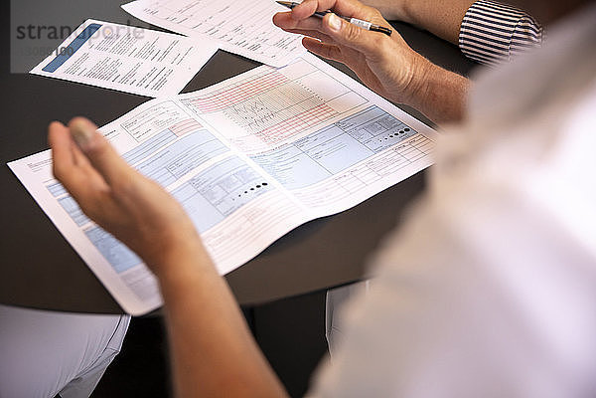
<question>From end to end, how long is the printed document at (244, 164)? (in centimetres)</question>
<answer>Around 38.0 cm long.</answer>
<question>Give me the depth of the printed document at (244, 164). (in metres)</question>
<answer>Around 1.014 m.</answer>
